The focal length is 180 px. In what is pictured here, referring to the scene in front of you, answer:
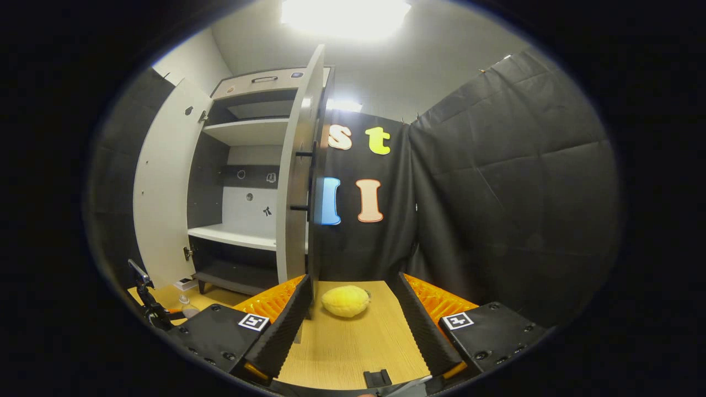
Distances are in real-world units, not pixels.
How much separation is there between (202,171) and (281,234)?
2.210ft

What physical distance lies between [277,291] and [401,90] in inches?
96.43

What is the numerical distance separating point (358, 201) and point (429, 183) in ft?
1.55

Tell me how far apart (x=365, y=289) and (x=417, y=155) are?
1058mm

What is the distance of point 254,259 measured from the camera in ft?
2.33

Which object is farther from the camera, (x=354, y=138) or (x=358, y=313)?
(x=354, y=138)

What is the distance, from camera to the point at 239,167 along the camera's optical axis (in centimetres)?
75.8

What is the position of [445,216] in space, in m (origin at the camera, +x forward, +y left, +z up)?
(0.879, -0.521, -0.088)

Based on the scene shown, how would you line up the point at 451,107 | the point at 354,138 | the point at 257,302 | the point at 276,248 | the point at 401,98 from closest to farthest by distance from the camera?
the point at 257,302, the point at 276,248, the point at 451,107, the point at 354,138, the point at 401,98

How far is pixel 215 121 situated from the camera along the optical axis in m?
0.56

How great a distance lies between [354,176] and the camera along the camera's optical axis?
109.9cm

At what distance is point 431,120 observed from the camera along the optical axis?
0.98 metres

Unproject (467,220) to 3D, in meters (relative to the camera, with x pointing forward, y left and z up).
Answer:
(0.701, -0.548, -0.096)

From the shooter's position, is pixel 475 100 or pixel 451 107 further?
pixel 451 107

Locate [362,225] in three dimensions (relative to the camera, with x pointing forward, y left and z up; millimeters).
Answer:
(1075, -66, -164)

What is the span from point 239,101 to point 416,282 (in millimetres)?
930

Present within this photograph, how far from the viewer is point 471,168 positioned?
683mm

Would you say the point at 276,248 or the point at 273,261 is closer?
the point at 276,248

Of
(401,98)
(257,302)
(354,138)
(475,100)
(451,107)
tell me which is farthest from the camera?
(401,98)

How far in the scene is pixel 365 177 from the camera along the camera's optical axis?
3.675ft

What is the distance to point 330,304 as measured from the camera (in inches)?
22.66

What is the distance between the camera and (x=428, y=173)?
103.4 cm

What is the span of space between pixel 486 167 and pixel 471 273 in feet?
1.80
